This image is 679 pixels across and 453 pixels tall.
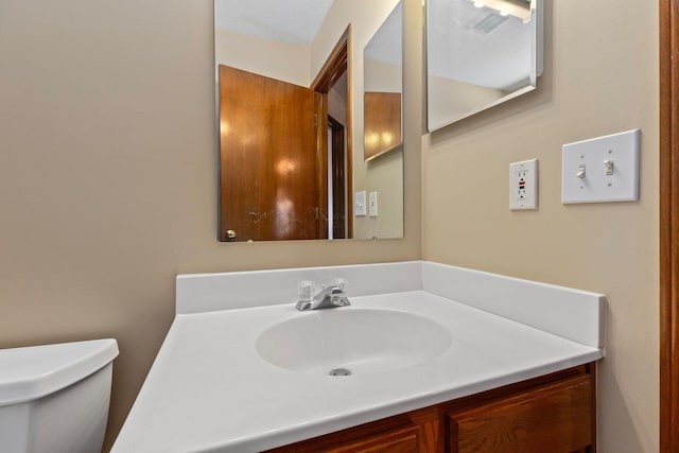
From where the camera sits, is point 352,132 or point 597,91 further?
point 352,132

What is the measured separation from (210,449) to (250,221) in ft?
2.13

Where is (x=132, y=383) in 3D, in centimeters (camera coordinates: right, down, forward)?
(-55, 42, 85)

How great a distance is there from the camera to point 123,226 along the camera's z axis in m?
0.83

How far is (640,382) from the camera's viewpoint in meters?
0.55

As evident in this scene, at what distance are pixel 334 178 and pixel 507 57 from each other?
553 mm

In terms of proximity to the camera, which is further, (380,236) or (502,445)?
(380,236)

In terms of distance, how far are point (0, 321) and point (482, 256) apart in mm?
1198

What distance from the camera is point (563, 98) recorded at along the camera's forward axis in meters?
0.65

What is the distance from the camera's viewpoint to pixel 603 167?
0.58 m

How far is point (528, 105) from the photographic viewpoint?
2.40 ft

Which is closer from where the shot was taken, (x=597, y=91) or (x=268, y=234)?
(x=597, y=91)

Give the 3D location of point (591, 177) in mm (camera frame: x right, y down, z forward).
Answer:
(474, -92, 602)

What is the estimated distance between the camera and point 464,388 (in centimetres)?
47

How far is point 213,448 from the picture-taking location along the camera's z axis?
35 centimetres

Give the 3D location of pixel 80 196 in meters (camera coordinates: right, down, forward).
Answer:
(-0.64, -0.07, 0.79)

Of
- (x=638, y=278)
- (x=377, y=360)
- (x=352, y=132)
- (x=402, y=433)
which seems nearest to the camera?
(x=402, y=433)

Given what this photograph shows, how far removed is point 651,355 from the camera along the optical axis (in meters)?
0.53

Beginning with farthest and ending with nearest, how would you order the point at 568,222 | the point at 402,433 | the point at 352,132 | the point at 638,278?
the point at 352,132 → the point at 568,222 → the point at 638,278 → the point at 402,433

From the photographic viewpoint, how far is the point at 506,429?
52 cm

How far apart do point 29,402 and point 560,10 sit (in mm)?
1276

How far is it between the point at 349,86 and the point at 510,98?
0.49 metres

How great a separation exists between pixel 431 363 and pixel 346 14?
3.44 feet
